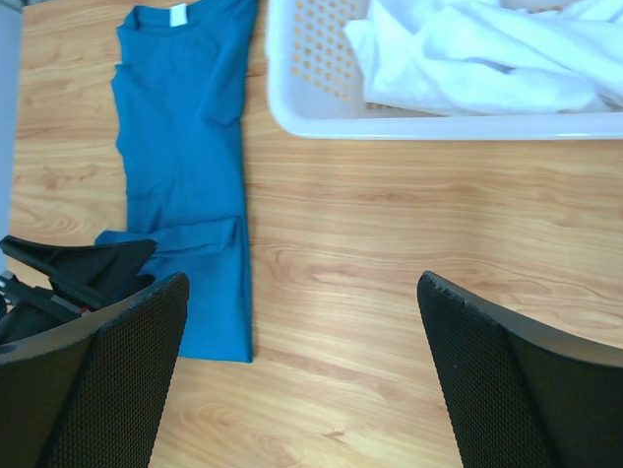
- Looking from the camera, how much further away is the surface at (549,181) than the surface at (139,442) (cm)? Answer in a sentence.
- The front-to-back separation from the surface at (139,442) back to the surface at (549,181) is 19.3 cm.
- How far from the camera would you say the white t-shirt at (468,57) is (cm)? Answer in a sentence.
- In this image, the depth of the white t-shirt at (468,57) is roughly 26.2 cm.
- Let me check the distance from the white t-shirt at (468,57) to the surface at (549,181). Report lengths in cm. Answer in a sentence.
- In the real scene, the white t-shirt at (468,57) and the surface at (549,181) are separated by 11.9 cm, point to point.
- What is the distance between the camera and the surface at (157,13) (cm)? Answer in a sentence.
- The surface at (157,13) has a depth from the camera of 47.0 cm.
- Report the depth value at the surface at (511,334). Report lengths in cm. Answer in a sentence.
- From the lens, the surface at (511,334) is about 8.6 cm away.
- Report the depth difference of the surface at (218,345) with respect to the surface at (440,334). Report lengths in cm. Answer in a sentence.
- The additional distance from the camera to the surface at (218,345), beyond the surface at (440,334), is 28.1 cm.
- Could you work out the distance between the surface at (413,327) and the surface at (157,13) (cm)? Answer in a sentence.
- The straight-line distance between the surface at (413,327) and the surface at (157,13) is 47.7 cm.
